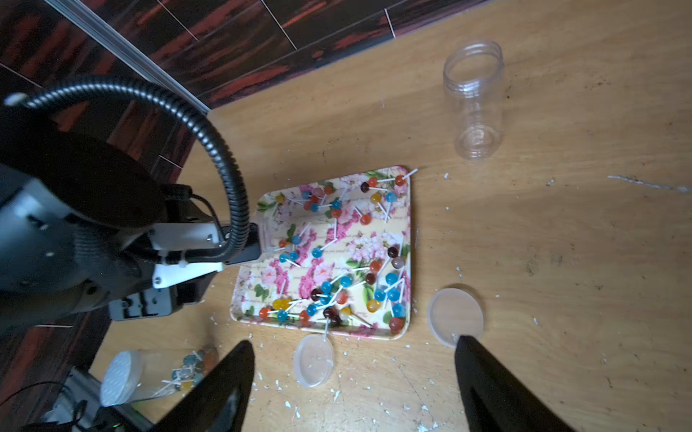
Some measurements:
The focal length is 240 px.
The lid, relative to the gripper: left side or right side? Right, that's it.
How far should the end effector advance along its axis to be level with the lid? About 12.0 cm, forward only.
